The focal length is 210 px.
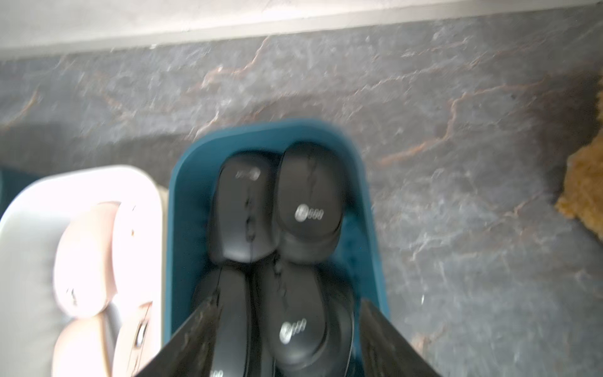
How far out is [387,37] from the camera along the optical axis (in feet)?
0.86

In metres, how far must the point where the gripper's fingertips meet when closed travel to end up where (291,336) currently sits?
0.08

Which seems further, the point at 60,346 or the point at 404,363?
the point at 60,346

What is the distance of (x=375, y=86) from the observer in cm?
25.0

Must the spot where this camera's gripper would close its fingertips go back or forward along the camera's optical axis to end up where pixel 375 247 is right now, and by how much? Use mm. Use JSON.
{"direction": "forward", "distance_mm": 59}

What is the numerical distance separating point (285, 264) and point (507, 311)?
212mm

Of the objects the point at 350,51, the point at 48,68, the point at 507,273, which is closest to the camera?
the point at 507,273

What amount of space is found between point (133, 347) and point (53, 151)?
0.26 meters

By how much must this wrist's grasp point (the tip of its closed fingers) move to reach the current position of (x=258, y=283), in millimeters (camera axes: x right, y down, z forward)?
(-27, 23, 81)

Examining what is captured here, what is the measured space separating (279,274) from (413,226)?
0.14 m

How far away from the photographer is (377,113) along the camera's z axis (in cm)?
24.3

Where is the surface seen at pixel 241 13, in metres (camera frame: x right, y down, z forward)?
(-0.065, -0.221, 0.286)

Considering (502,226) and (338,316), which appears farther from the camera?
(502,226)

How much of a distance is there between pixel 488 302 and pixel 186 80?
40.6cm

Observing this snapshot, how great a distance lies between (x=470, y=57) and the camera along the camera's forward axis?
0.24m

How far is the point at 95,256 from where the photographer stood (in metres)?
0.21

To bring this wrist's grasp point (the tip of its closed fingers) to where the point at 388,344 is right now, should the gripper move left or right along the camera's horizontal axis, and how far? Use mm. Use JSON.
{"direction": "right", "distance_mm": 33}

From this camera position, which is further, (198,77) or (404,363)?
(198,77)

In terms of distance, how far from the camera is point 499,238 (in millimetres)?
207

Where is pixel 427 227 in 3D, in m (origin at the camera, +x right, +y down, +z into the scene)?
(0.141, 0.037, 0.215)

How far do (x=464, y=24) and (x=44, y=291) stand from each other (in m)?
0.54

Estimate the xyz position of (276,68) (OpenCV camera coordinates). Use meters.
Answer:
(-0.017, -0.142, 0.268)

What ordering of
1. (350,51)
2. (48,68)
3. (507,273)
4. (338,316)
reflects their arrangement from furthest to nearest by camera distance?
(48,68)
(350,51)
(507,273)
(338,316)

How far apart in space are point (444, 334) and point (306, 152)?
204 mm

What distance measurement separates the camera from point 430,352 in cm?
19.5

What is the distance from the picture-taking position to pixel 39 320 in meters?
0.21

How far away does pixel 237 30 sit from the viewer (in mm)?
291
